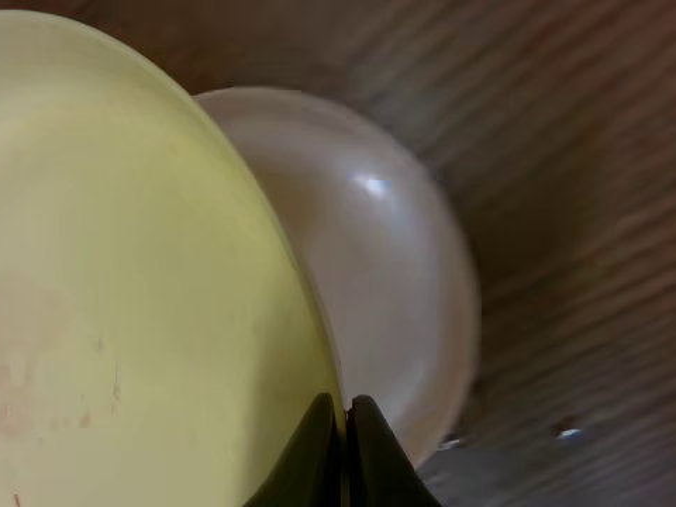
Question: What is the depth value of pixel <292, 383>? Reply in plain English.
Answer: Pixel <292, 383> lies at roughly 0.099 m from the camera.

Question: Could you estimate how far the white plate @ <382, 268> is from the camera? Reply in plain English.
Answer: The distance between the lens and the white plate @ <382, 268> is 0.199 m.

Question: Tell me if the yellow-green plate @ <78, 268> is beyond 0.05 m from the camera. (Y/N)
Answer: Y

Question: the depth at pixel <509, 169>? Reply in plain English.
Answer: From the lens, pixel <509, 169> is about 0.184 m away.

